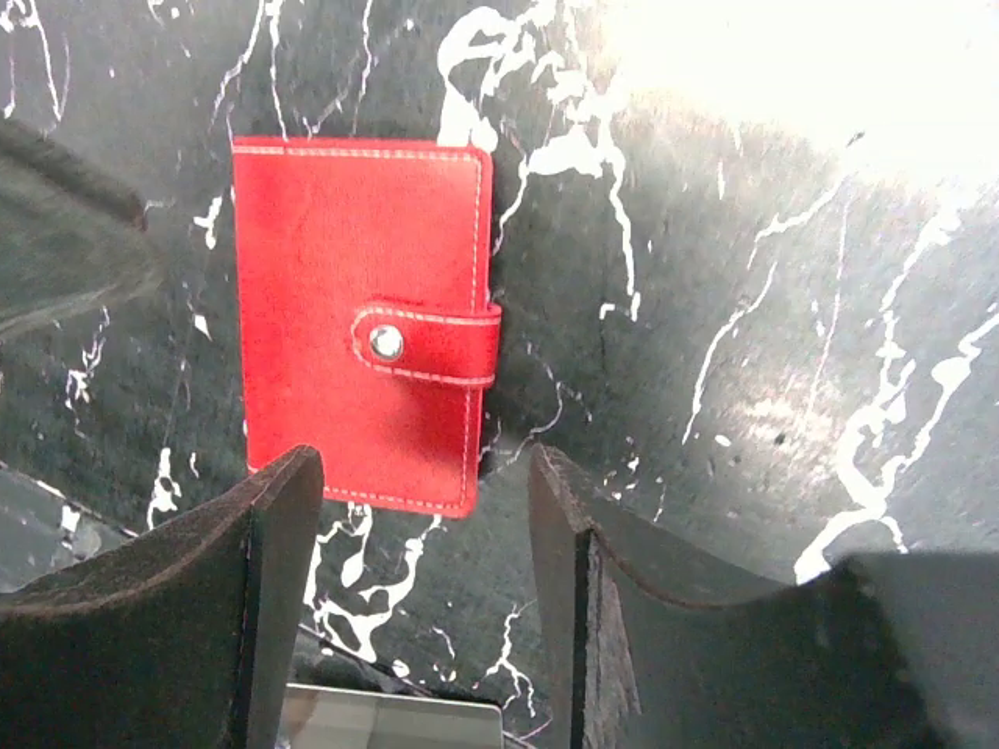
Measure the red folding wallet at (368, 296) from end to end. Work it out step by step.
Actual size ≈ 10.6 cm
Edge pixels: (363, 141), (376, 506)
Apparent size = √((376 - 363)² + (506 - 141)²) = 365 px
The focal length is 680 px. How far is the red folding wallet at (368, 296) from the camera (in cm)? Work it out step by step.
Distance = focal length × actual size / apparent size = 680 × 10.6 / 365 = 19.7 cm
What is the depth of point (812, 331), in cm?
17.6
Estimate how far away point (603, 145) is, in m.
0.177
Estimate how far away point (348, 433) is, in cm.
20.4
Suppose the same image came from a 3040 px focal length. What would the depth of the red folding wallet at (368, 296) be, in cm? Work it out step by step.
Distance = focal length × actual size / apparent size = 3040 × 10.6 / 365 = 88.3 cm
